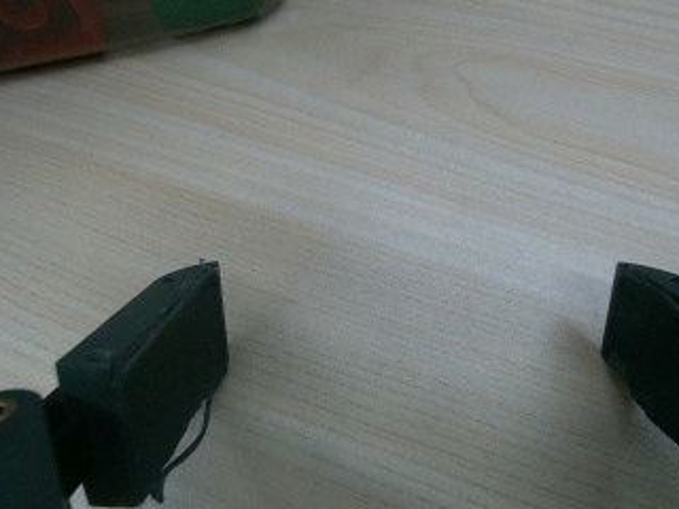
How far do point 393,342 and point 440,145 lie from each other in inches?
2.33

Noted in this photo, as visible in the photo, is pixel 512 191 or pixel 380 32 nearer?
pixel 512 191

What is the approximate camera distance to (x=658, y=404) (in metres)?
0.07

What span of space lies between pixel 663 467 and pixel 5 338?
0.14 meters

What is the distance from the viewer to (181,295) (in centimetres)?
7.6

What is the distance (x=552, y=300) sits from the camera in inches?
4.06

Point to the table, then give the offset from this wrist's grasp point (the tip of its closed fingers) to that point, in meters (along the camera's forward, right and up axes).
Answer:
[520, 138], offset (0.016, 0.034, 0.041)

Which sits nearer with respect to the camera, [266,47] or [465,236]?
[465,236]

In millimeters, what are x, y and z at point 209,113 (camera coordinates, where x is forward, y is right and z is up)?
(140, -39, 42)

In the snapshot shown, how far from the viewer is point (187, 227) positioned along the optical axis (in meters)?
0.12

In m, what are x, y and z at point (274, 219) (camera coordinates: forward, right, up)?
(0.120, -0.016, 0.009)

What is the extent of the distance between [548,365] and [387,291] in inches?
1.53

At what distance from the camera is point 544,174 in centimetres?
12.1

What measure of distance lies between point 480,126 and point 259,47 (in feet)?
0.25

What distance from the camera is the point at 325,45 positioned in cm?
15.2

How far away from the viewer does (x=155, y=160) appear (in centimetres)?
13.3

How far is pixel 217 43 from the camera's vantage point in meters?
0.16

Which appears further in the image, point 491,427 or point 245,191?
point 245,191
